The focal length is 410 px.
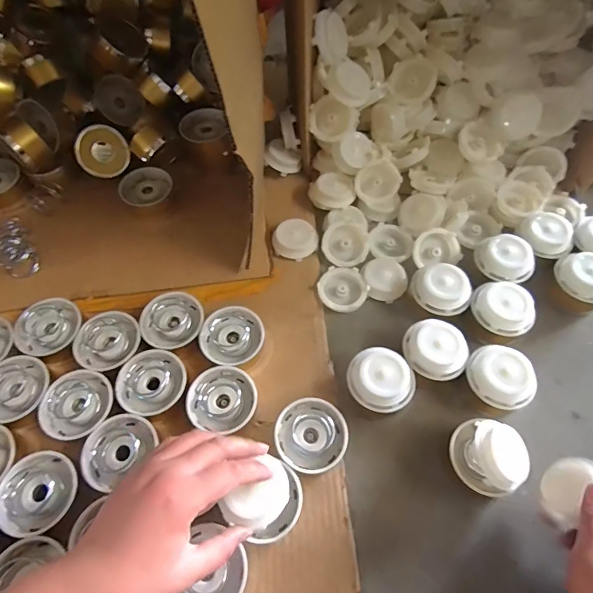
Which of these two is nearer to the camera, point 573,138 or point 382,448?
point 382,448

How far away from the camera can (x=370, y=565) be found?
1.247 feet

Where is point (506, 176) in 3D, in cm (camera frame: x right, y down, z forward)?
(28.1, -16.0, 55.4)

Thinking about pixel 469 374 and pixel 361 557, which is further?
pixel 469 374

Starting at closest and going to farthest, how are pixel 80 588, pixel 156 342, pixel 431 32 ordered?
pixel 80 588
pixel 156 342
pixel 431 32

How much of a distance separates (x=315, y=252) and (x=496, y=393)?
0.257 metres

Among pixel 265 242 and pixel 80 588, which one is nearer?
pixel 80 588

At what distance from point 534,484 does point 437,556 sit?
112 millimetres

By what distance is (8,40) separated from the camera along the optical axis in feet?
1.851

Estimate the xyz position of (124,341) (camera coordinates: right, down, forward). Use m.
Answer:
(-0.182, 0.048, 0.439)

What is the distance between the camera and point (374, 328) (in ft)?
1.586

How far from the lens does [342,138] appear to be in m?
0.526

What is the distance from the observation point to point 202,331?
1.444ft

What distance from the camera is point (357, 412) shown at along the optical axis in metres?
0.431

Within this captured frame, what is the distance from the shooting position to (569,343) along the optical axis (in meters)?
0.471

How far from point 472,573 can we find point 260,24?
0.566 m

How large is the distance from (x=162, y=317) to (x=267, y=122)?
0.289 meters

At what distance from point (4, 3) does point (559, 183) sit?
810 mm

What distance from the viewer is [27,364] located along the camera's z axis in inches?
17.01

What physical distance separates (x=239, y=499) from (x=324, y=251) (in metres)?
0.298

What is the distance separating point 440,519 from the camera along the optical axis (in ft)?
1.274

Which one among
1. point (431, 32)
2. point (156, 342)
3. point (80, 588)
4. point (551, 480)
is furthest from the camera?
point (431, 32)

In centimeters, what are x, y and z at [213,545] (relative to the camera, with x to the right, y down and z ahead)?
(-5.9, 17.9, 29.7)
